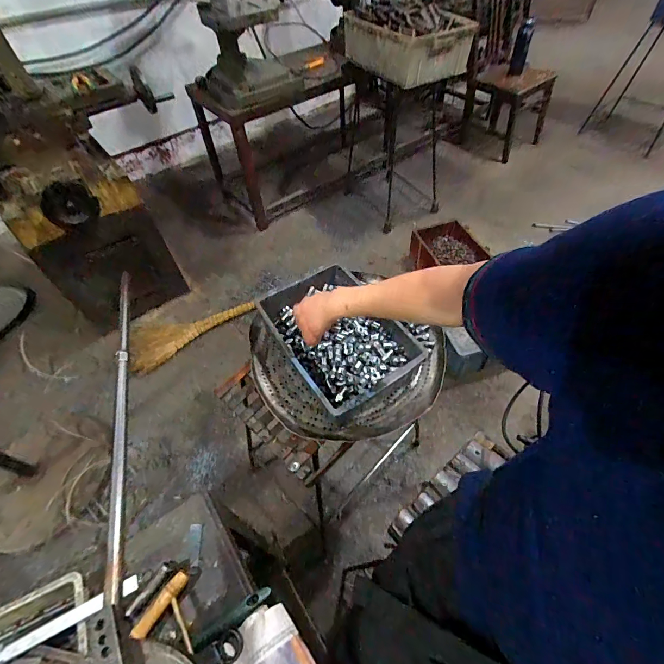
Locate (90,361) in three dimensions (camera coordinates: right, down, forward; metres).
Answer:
(-1.004, 0.121, 1.507)

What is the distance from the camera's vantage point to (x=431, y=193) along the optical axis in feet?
6.877

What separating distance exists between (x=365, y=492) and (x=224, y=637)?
811 mm

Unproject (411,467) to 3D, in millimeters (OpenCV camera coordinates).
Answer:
(270, 461, 1232)

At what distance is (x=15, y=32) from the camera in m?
1.778

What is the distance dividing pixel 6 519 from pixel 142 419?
0.477m

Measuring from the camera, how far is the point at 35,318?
153.8 centimetres

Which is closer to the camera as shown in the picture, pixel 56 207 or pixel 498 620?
pixel 498 620

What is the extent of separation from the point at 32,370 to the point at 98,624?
1553 mm

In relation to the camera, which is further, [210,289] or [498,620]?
[210,289]

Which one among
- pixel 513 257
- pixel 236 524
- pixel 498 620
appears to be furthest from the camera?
pixel 236 524

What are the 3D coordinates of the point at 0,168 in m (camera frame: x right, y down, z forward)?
(-1.080, -0.531, 1.180)

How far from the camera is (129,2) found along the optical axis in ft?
5.829

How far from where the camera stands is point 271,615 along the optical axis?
0.429 meters

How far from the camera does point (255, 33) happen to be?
1.908m

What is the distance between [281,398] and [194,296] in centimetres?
123.1

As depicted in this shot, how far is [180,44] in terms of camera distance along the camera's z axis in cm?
201.2

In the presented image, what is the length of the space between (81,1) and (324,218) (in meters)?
1.533

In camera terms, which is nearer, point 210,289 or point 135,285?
point 135,285

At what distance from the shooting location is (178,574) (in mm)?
459

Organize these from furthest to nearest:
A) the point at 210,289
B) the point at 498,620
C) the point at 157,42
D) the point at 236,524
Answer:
1. the point at 157,42
2. the point at 210,289
3. the point at 236,524
4. the point at 498,620

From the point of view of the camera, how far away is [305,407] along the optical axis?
67.7 cm

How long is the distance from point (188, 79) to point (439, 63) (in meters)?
1.535
